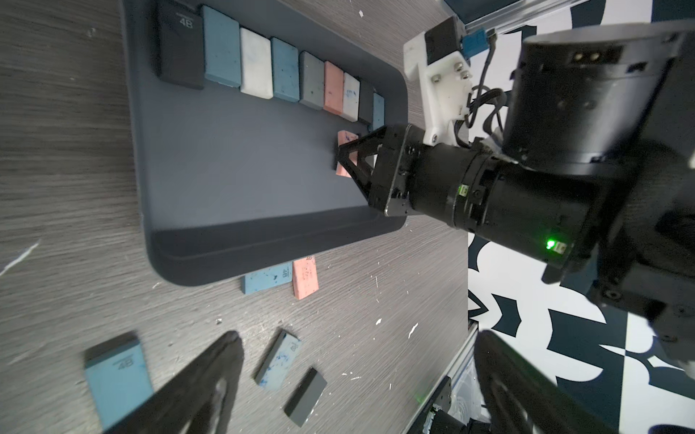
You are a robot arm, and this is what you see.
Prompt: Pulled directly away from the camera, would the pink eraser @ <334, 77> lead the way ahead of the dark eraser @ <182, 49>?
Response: yes

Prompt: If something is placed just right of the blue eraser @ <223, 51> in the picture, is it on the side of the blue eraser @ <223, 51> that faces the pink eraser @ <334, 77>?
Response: yes

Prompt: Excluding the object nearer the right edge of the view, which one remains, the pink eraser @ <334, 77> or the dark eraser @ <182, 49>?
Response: the dark eraser

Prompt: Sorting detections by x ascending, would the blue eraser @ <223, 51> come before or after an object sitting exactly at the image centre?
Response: before

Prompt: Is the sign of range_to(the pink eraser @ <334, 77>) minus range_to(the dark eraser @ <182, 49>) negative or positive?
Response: positive

